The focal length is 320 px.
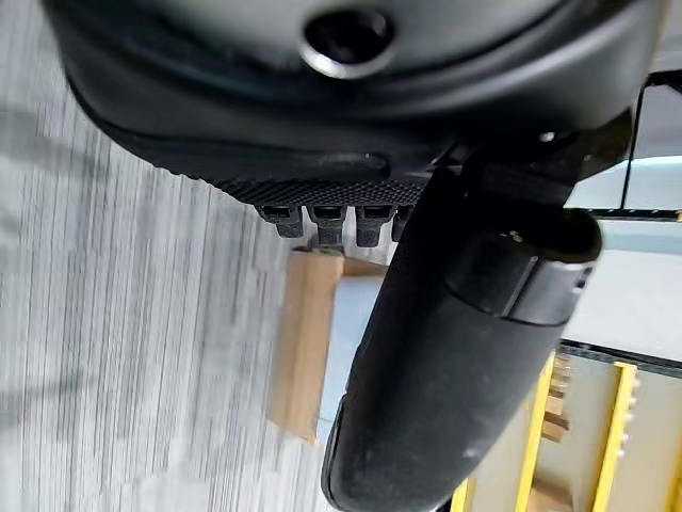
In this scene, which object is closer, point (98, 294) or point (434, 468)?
point (434, 468)

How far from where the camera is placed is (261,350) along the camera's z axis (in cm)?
99.9

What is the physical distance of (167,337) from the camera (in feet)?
2.450

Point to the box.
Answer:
[357,309]

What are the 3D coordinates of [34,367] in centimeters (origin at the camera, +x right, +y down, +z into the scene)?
(-57.0, 17.5, 56.8)

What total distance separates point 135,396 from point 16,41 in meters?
0.673

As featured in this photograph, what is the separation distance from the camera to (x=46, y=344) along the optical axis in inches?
22.71

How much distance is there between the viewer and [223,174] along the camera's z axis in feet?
0.234

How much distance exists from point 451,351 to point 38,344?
0.772 metres

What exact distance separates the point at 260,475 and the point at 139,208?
2.962 feet

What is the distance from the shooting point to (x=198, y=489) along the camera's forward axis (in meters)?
0.869

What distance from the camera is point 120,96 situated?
0.052 meters

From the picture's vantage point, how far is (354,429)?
0.097 metres

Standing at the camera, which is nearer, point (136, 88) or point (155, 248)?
point (136, 88)

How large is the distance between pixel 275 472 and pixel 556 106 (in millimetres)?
1329

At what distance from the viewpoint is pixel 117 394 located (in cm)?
68.2

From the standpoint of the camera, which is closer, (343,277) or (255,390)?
(343,277)

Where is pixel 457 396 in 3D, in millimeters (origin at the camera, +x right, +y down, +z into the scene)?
(25, 32, 81)
